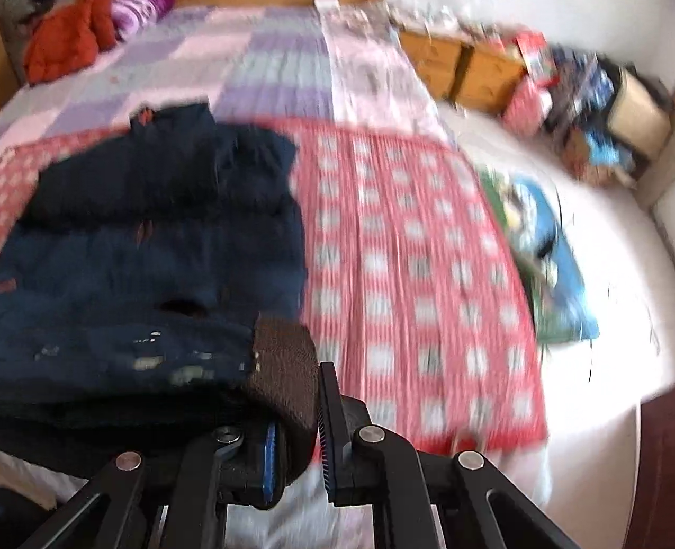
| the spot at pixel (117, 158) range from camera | 0.472 m |
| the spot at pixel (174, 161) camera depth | 0.472 m |
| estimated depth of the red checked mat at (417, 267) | 0.545 m |
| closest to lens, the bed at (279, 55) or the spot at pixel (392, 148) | the spot at pixel (392, 148) |
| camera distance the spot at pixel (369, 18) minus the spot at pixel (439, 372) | 1.028 m |
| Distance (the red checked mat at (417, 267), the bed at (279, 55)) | 1.020 m |
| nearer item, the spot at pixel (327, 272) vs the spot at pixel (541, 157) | the spot at pixel (327, 272) |
